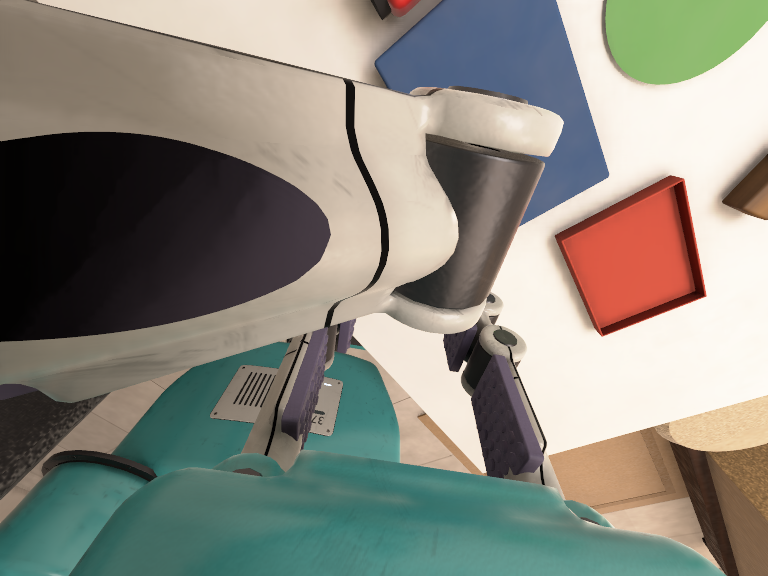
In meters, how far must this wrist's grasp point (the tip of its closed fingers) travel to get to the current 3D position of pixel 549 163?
0.188

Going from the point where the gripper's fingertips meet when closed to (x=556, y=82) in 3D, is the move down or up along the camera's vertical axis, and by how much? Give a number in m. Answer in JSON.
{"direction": "up", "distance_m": 0.144}

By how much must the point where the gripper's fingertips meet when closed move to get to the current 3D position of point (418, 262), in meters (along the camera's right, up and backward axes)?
(-0.007, -0.006, 0.123)

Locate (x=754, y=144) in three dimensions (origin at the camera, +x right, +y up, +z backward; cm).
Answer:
(31.4, 12.2, -25.1)

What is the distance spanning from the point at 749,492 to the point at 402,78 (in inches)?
78.35

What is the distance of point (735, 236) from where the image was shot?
0.293 meters

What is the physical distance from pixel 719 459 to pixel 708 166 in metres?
1.786

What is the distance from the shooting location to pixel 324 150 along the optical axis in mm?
20

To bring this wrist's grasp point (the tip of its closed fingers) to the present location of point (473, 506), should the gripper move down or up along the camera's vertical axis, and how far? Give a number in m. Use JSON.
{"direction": "down", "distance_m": 0.040}

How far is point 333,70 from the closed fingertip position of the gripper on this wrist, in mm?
198

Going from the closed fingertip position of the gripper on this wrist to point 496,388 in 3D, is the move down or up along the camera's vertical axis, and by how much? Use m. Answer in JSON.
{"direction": "down", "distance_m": 0.037}

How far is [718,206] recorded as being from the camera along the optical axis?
0.279 metres

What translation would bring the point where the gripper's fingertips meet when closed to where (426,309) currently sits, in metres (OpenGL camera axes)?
(-0.005, -0.011, 0.116)

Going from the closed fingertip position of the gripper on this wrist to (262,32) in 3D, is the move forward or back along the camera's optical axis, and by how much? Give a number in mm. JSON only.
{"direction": "forward", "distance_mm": 81}

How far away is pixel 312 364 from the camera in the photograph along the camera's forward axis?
75 mm

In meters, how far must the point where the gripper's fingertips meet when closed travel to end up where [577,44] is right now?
0.235

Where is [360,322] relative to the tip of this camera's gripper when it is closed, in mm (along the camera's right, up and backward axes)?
(-40, -52, -224)

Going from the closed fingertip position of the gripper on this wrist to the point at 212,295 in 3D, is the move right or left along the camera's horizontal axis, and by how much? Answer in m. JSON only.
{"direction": "left", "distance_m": 0.024}

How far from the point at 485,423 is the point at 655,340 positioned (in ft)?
1.350

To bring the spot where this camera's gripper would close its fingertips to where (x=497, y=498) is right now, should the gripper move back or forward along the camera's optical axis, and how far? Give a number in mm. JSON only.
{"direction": "back", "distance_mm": 104}
